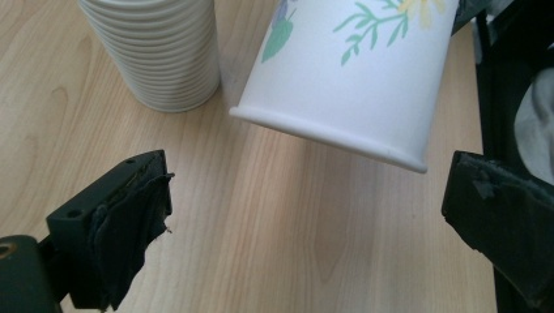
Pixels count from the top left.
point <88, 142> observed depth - 0.205 metres
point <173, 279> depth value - 0.181 metres
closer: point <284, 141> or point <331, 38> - point <331, 38>
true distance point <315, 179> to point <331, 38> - 0.151 metres
